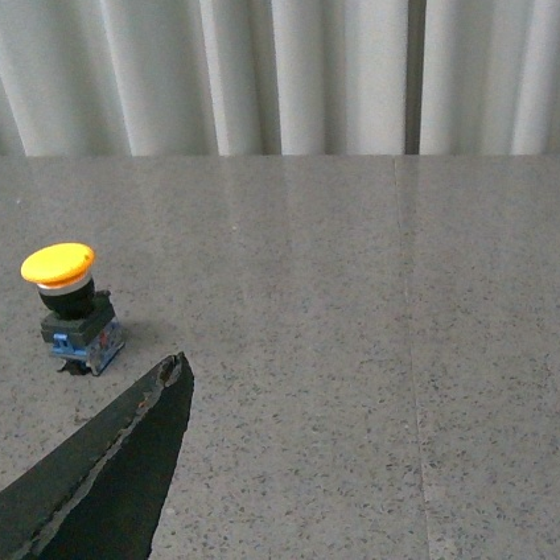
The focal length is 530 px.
Left of the end effector or right of it, where's the yellow button near <61, 263>? Answer: left
Tell me the distance from the viewpoint to the yellow button near <61, 263>. Round it. Spell it out. Answer: twenty-nine centimetres
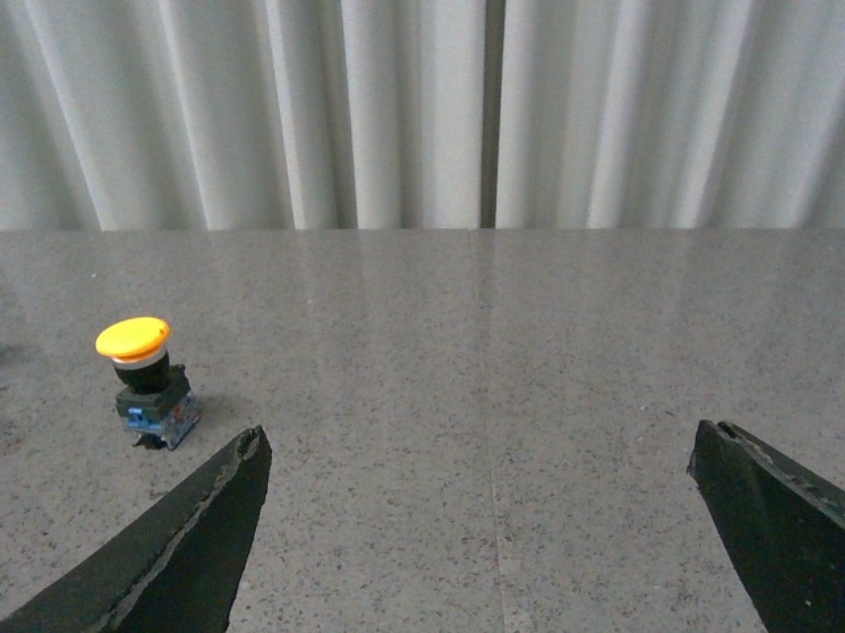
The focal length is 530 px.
Left of the end effector or right of it, where's the round yellow cap near <130, 339>? Answer: left
Tell me the distance from the viewpoint to the round yellow cap near <130, 339>. Round it. Spell it out. Answer: twenty-nine centimetres
